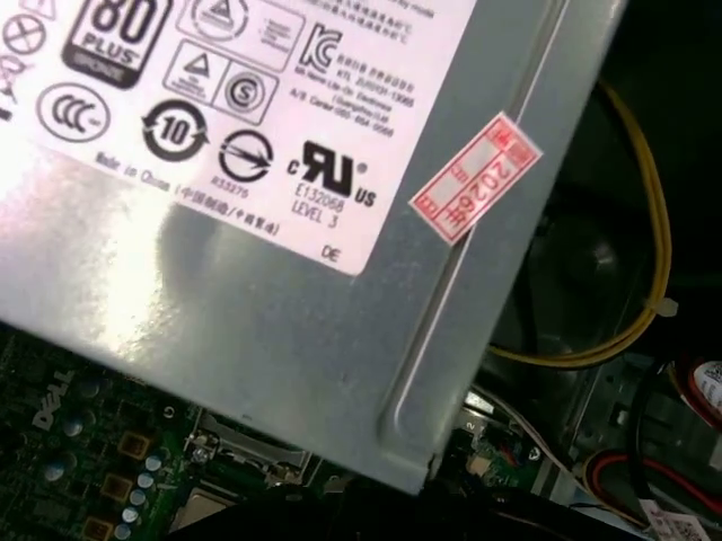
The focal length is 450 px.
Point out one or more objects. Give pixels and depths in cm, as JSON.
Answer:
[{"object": "grey power supply", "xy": [283, 225], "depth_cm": 5.1}]

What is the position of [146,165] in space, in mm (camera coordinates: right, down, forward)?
(-24, -13, 50)

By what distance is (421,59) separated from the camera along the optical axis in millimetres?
52

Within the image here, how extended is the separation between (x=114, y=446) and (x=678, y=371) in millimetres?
218

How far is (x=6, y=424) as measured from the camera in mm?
183

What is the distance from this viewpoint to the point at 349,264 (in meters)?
0.051

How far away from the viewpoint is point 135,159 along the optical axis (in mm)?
50

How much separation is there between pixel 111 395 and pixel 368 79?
0.185m

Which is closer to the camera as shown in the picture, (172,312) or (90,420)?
(172,312)

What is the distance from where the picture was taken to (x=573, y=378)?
205mm

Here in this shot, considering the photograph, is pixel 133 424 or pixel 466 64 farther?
pixel 133 424

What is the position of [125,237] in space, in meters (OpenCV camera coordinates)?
(-0.027, -0.004, 0.050)

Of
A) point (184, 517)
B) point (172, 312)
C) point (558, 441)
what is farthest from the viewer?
point (558, 441)

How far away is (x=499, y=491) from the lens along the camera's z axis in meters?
0.106

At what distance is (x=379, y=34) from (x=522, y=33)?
1.7 centimetres

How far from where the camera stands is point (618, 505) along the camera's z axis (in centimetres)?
17.0

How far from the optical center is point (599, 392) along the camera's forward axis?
200mm

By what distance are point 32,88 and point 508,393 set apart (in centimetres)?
18.9
